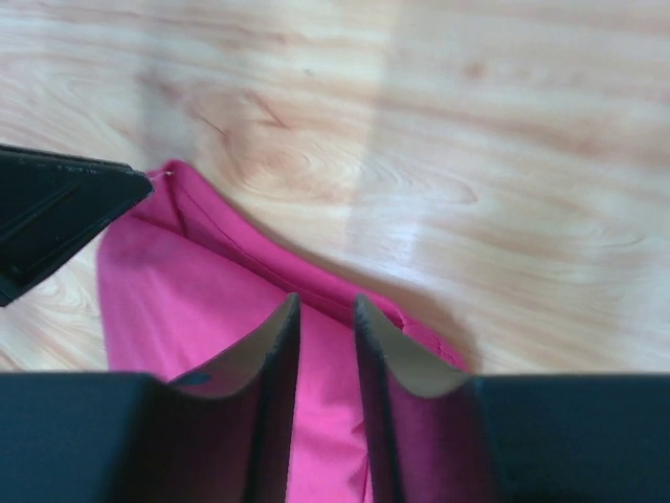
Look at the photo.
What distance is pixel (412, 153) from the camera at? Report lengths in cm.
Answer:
18.8 centimetres
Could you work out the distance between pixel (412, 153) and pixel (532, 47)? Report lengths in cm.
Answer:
6.2 centimetres
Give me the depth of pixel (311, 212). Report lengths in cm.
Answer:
22.1 centimetres
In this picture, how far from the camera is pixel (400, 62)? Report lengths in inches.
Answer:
7.2 inches
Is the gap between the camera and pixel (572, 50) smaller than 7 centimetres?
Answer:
no
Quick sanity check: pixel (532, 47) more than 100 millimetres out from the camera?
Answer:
yes
